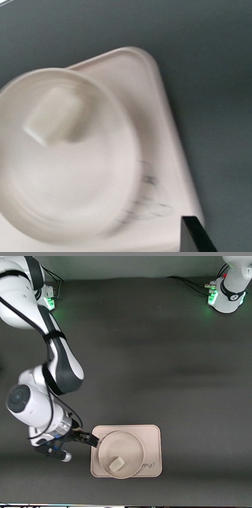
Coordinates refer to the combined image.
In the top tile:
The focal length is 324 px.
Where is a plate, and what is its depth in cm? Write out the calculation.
Position in the image: (75, 188)
Edges: (60, 69), (60, 242)
Size in the image = 242 − 69 = 173 px
Real size ≈ 20.6 cm
Depth = focal length × real size / size in the image = 324 × 20.6 / 173 = 38.6 cm
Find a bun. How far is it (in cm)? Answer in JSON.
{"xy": [56, 120], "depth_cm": 34.7}
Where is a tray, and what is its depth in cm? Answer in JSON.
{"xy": [153, 100], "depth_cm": 34.8}
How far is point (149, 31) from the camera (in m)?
0.35
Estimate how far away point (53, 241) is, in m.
0.38
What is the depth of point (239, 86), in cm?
32.2
